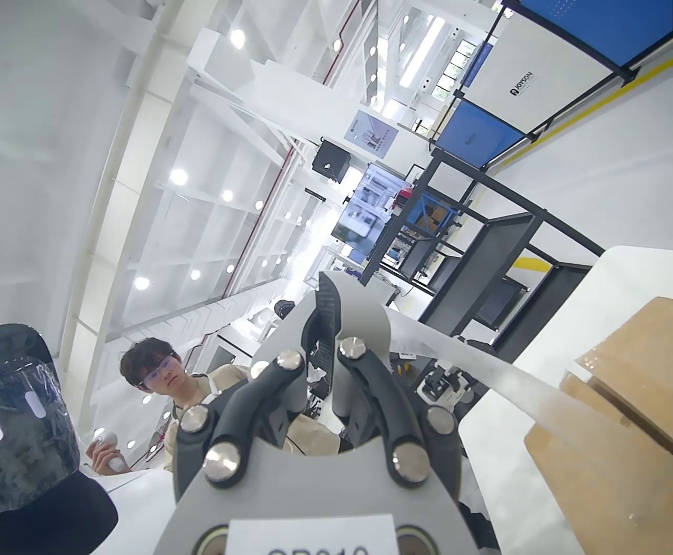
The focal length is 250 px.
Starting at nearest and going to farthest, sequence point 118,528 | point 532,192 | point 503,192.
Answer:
point 118,528 → point 503,192 → point 532,192

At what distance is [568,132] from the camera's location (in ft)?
7.14

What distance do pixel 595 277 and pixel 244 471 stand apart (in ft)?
2.59

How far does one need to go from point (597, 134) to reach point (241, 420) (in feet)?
9.61

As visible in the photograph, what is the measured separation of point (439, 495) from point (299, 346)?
0.06 m

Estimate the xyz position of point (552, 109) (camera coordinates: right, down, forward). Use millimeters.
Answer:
(2312, -1719, 2384)

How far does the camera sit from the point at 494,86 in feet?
8.47

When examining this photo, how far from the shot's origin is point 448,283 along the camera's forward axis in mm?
1041

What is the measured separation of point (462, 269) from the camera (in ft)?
3.35

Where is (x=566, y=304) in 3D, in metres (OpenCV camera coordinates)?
(0.573, 0.068, 0.580)

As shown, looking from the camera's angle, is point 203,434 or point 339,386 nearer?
point 203,434

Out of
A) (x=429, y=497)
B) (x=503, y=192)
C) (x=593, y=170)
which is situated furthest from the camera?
(x=593, y=170)

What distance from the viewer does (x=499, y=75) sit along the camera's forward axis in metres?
2.42

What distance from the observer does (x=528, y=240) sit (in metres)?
0.73

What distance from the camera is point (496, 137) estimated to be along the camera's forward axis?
125.93 inches

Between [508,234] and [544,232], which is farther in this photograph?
[544,232]

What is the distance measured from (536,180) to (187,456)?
3180 mm

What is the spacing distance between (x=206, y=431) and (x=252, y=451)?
15 millimetres

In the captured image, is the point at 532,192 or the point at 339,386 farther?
the point at 532,192

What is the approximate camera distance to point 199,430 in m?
0.07

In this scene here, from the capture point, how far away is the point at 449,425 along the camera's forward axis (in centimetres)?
6.7

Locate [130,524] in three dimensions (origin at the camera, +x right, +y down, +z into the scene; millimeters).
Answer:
(-260, 327, 306)

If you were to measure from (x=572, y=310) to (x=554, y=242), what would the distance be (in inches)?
59.46
